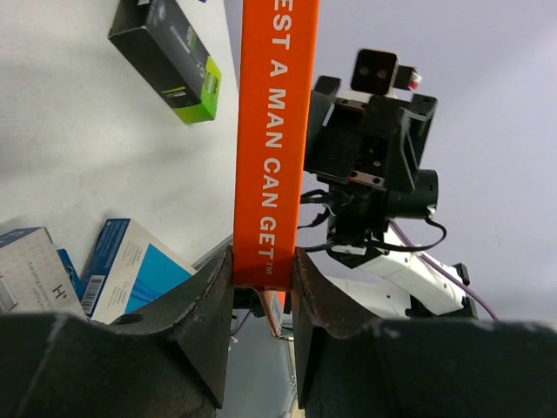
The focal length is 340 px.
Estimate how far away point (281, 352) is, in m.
0.972
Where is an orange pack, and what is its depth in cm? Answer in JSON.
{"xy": [279, 30], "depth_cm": 11.1}
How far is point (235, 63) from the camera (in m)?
0.794
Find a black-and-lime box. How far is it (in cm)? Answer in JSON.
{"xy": [151, 32], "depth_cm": 41.0}
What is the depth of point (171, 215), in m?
0.519
